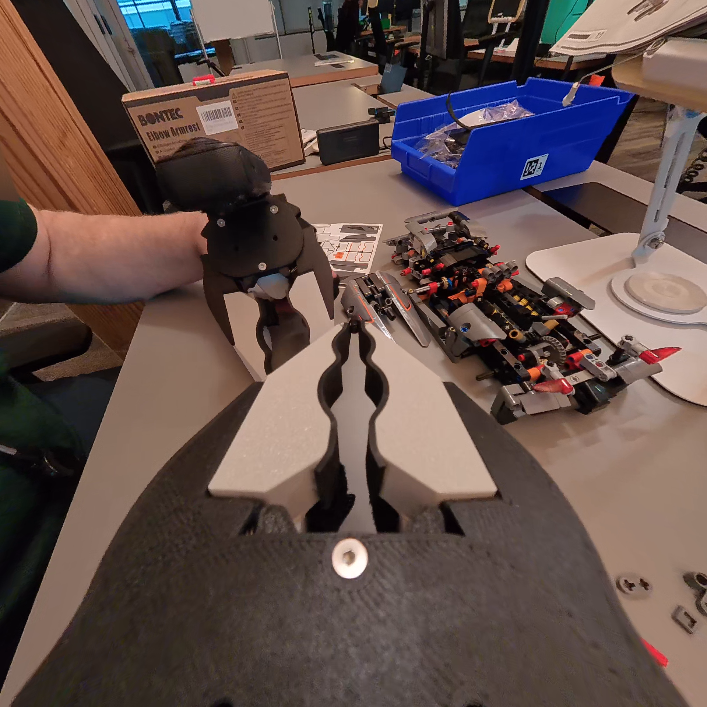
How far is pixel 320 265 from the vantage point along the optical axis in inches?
9.13

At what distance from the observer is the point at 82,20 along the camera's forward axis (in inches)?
125.96

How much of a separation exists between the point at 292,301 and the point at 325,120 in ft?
3.17

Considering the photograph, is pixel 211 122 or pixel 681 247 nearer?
pixel 681 247

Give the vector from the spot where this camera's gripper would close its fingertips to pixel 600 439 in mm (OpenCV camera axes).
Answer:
(178, 77, 62)

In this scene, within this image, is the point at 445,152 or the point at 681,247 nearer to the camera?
the point at 681,247

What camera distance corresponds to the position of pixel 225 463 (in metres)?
0.07

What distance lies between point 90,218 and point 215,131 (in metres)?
0.34

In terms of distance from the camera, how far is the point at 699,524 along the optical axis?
176mm

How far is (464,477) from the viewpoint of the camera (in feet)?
0.22

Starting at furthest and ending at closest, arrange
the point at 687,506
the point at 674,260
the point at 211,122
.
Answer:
1. the point at 211,122
2. the point at 674,260
3. the point at 687,506

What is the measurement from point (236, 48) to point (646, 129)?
5.78m

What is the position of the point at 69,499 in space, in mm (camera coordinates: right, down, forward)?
(-229, 118, 239)

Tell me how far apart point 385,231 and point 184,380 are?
333 mm

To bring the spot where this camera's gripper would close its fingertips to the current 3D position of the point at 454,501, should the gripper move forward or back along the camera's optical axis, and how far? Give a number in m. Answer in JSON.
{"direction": "back", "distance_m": 0.090}

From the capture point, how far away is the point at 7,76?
0.40 metres

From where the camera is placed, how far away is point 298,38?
16.014ft

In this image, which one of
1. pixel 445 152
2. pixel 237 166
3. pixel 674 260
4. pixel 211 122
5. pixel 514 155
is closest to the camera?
pixel 237 166

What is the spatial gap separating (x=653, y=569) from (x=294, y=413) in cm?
22.6

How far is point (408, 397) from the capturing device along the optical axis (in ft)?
0.29

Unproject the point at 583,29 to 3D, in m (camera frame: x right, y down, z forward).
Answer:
(0.241, -0.339, 0.310)

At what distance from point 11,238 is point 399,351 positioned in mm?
398

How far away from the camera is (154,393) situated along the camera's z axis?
0.916 feet

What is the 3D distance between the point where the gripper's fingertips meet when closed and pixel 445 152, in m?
0.50

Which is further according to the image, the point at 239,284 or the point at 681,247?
the point at 681,247

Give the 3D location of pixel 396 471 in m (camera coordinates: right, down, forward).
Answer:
(0.010, 0.027, 0.068)

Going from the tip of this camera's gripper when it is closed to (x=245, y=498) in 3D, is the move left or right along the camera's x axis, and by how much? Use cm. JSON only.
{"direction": "left", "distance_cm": 2.3}
